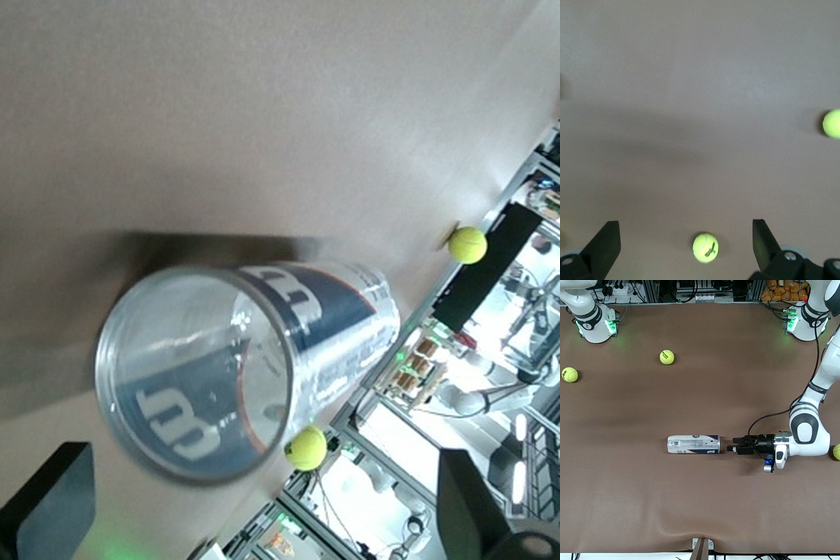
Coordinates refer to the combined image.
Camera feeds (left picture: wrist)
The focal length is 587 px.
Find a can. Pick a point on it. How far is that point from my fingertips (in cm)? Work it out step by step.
Where the fingertips would meet: at (267, 479), depth ≈ 16.4 cm
Can: at (211, 373), depth ≈ 24.8 cm
Forward = object depth - fingertip depth = 24.8 - 16.4 = 8.4 cm
Right of the fingertips ≈ -2.8 cm
Down from the fingertips ≈ -1.3 cm
Total distance = √(forward² + right² + down²) = √(8.4² + (-2.8)² + (-1.3)²) = 8.9 cm
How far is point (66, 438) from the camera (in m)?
0.244
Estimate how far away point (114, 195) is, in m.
0.168
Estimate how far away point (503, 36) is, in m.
0.431
